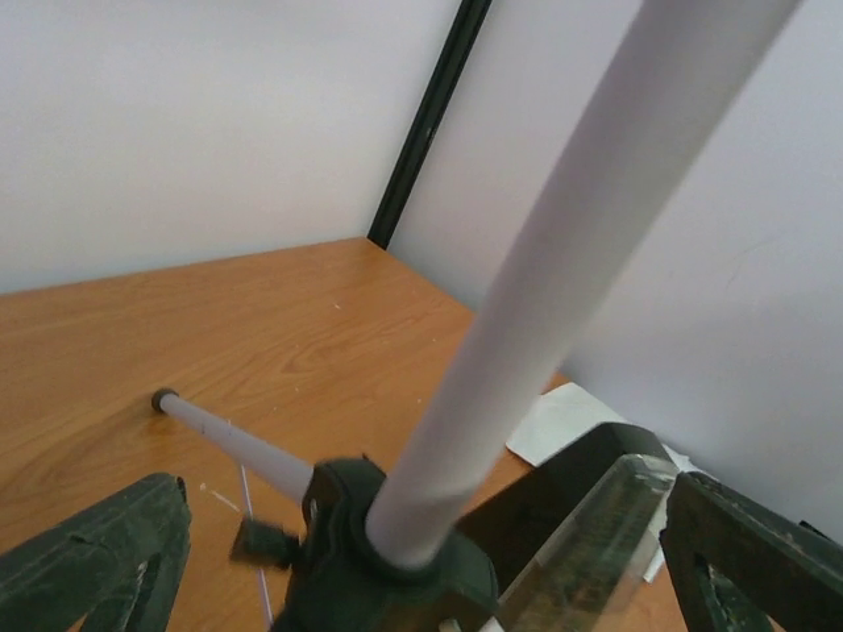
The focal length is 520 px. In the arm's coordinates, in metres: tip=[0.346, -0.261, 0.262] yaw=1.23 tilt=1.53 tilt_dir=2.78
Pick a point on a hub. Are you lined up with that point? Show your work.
Hub: pixel (349, 520)
Spot straight below the gripper: (355, 626)
Error right in the image ≈ -0.005 m
Error up in the image ≈ 0.021 m
Image right, in the arm's axes = (cos(yaw), sin(yaw)) = (cos(1.23), sin(1.23)) = (0.334, 0.942)
Image up, in the arm's axes = (-sin(yaw), cos(yaw)) = (-0.942, 0.334)
Move = error right * image right + error up * image up = -0.005 * (0.334, 0.942) + 0.021 * (-0.942, 0.334) = (-0.021, 0.002) m
Goal = tip + move = (0.346, -0.261) + (-0.021, 0.002) = (0.325, -0.259) m
Distance to move = sqrt((-0.021)^2 + 0.002^2) = 0.021 m
Lined up (within 0.02 m)? 0.021 >= 0.02, so no
